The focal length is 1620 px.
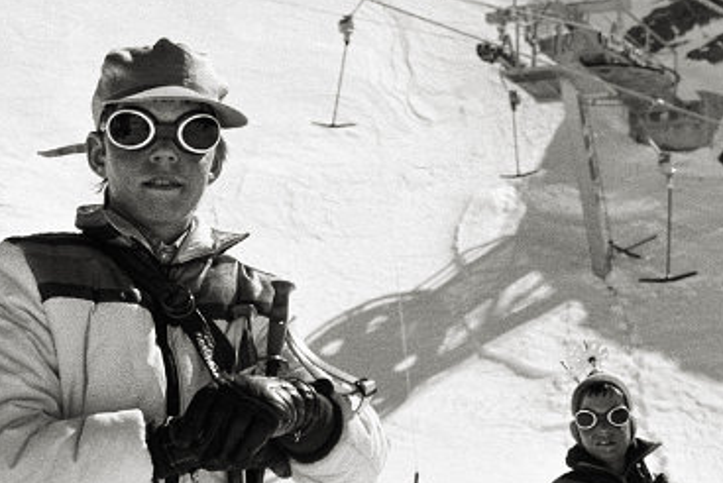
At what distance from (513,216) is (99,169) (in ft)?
65.7

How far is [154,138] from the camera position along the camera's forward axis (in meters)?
2.33

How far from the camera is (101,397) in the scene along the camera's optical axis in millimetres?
2175

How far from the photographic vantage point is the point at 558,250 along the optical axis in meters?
21.7

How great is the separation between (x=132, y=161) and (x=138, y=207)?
0.21 ft

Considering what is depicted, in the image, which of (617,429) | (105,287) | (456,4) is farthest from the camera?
(456,4)

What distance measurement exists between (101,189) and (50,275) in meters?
0.47

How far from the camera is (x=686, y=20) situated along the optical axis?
1089 inches

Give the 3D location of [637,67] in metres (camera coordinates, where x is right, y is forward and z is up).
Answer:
(3.55, 20.80, 2.24)

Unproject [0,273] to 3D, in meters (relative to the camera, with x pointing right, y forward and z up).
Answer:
(-0.48, 2.19, -0.04)

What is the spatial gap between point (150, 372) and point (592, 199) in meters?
19.3

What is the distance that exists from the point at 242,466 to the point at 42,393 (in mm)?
300

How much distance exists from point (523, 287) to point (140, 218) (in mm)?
18294

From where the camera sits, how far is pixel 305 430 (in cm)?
221

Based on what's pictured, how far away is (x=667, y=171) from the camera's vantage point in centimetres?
1996

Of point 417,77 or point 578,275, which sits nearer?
point 578,275

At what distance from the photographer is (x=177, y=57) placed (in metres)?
2.34

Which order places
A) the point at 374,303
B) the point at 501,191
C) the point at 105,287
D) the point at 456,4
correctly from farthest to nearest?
1. the point at 456,4
2. the point at 501,191
3. the point at 374,303
4. the point at 105,287

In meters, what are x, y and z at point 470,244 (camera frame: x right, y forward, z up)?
(1.43, 21.27, -0.04)

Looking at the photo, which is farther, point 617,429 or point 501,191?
point 501,191

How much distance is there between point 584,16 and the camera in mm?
23036

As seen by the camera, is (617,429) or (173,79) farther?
(617,429)

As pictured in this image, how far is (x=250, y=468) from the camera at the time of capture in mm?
2182
